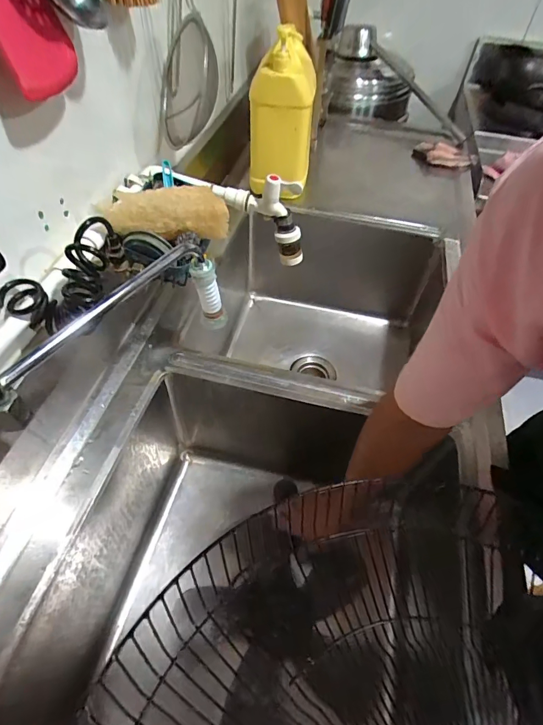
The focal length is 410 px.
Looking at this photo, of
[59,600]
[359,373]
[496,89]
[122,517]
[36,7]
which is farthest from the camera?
[496,89]

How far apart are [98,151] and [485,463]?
695 mm

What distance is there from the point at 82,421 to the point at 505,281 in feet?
1.732

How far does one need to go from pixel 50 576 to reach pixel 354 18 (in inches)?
57.19

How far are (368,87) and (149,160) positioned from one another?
879mm

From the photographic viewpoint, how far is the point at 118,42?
0.541 meters

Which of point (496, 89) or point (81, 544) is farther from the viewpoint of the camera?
point (496, 89)

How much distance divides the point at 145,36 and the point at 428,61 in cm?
108.1

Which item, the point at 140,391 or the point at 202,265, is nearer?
the point at 202,265

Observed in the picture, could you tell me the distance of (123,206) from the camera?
0.527 meters

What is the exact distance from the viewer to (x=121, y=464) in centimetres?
57.3

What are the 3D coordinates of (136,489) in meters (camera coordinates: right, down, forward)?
(-0.215, 0.202, 0.648)

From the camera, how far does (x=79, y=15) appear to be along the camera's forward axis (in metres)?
0.411

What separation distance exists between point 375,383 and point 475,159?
2.096 ft

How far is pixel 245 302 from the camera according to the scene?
110.0 cm

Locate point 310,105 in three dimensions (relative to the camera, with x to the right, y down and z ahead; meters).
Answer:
(0.078, -0.511, 0.811)

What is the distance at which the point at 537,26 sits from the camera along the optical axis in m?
1.242

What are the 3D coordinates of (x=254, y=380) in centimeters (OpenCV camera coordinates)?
(-2.6, 2.9, 63.1)

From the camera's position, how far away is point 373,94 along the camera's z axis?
122.3cm

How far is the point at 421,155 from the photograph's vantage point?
40.81 inches

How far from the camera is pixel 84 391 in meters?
0.582

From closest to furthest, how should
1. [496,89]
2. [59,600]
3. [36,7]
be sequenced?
[36,7]
[59,600]
[496,89]

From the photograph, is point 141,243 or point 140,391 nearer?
point 141,243
